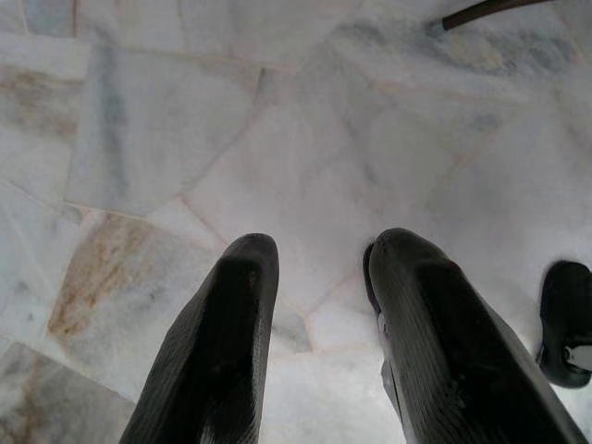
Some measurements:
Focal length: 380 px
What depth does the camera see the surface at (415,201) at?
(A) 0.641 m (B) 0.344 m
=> (A)
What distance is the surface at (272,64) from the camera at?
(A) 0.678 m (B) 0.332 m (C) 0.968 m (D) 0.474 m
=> (A)
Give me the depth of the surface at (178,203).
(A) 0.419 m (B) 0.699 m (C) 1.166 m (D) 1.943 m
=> (B)
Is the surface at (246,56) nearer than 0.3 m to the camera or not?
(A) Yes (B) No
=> (B)
